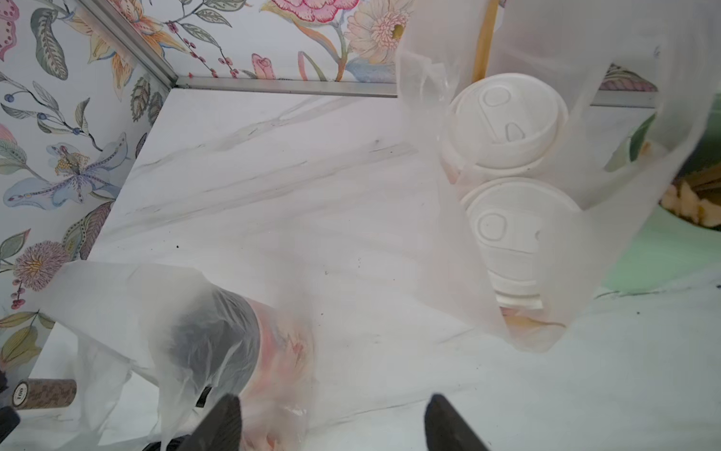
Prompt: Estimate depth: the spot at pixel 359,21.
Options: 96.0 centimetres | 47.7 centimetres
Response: 47.7 centimetres

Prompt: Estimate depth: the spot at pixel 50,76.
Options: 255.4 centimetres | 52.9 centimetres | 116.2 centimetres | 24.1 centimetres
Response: 52.9 centimetres

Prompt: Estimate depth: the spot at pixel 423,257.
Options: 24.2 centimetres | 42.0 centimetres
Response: 42.0 centimetres

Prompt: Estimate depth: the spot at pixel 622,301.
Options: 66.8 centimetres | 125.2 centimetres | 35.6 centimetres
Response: 35.6 centimetres

